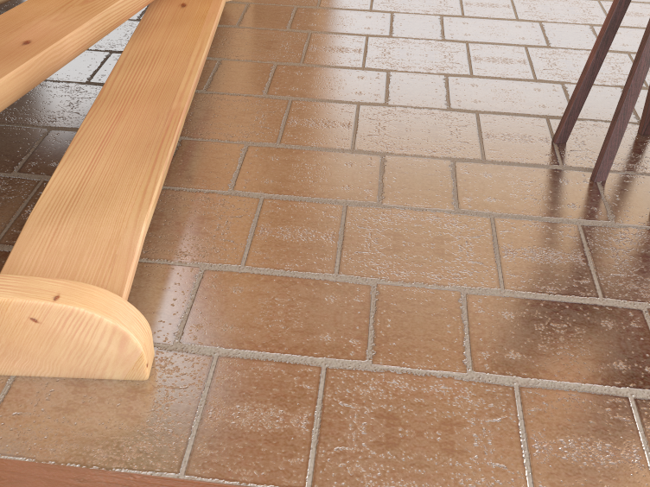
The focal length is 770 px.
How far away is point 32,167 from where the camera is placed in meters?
2.88

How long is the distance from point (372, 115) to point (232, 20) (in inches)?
51.2

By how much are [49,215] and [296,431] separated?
3.31ft

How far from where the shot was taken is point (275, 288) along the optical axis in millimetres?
2352

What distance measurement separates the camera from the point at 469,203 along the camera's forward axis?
9.17 feet

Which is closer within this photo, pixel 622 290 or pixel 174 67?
pixel 622 290

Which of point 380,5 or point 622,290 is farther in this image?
point 380,5

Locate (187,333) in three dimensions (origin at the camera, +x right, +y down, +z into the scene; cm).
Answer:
(-39, 26, 217)

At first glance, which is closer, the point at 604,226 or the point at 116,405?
the point at 116,405

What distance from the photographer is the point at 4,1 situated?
310 cm

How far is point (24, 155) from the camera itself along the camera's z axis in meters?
2.94

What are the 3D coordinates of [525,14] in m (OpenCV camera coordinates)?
(1.14, -1.30, 4.45)

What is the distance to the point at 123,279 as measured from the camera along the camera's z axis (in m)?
2.05

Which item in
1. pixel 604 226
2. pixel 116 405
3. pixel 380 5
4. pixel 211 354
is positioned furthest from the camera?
pixel 380 5

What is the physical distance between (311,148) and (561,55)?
1.63 metres

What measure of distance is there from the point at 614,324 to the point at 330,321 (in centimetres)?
84

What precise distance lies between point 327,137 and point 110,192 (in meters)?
1.06

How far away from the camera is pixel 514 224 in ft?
8.84

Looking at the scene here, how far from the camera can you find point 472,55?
3923mm

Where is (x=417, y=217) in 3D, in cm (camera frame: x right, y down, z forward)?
(33, -9, 271)

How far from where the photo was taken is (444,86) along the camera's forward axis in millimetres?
3605

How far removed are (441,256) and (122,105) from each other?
132cm

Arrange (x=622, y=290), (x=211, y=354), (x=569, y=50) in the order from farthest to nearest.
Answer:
1. (x=569, y=50)
2. (x=622, y=290)
3. (x=211, y=354)
